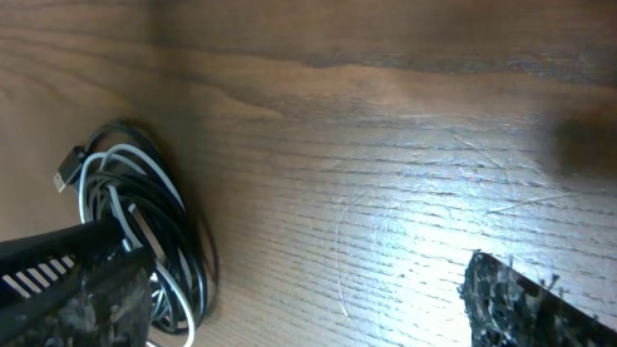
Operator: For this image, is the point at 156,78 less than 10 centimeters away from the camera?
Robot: no
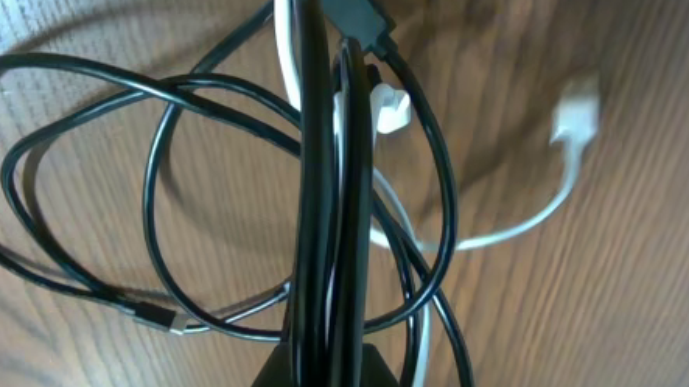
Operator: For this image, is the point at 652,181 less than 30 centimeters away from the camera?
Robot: yes
